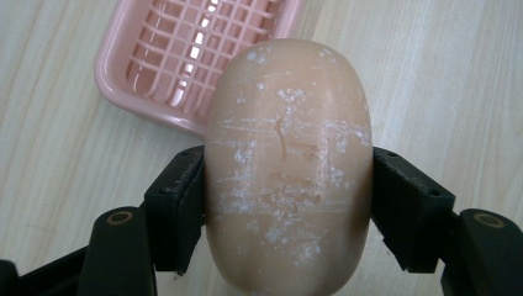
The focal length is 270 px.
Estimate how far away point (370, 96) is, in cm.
16.0
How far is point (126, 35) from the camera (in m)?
0.134
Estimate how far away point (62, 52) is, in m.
0.162
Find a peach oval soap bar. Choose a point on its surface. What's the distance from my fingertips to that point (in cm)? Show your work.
Where the fingertips would meet: at (285, 163), depth: about 11.2 cm
Peach oval soap bar: at (289, 142), depth: about 7.3 cm
Ahead = object depth - fingertip depth = 7.3 - 11.2 = -3.9 cm
Right of the fingertips: about -0.3 cm
Down from the fingertips: about -0.8 cm
Total distance = sqrt(ahead^2 + right^2 + down^2) = sqrt((-3.9)^2 + (-0.3)^2 + (-0.8)^2) = 4.0 cm
